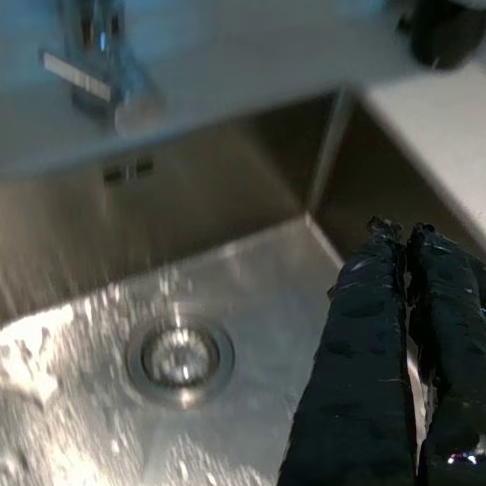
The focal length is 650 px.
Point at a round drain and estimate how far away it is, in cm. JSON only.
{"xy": [182, 350], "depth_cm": 69.7}
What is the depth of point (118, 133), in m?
0.57
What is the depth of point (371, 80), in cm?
66.8
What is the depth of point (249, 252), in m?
0.77
